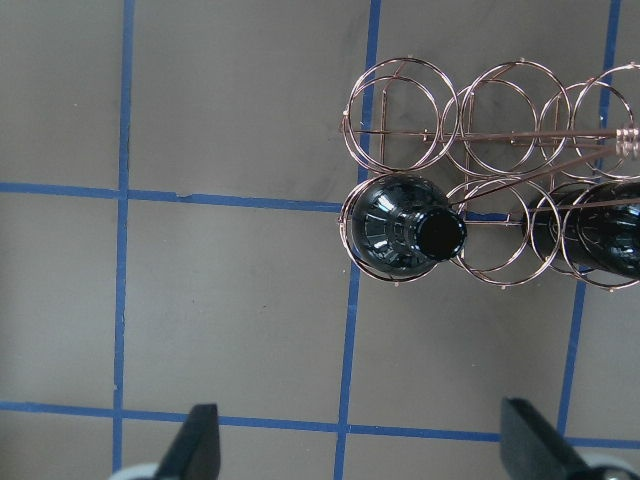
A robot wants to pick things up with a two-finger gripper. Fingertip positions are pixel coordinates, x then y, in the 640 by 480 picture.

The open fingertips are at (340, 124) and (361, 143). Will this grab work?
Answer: No

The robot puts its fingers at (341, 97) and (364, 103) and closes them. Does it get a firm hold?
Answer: Yes

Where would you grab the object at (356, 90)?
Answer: [[333, 111], [364, 122]]

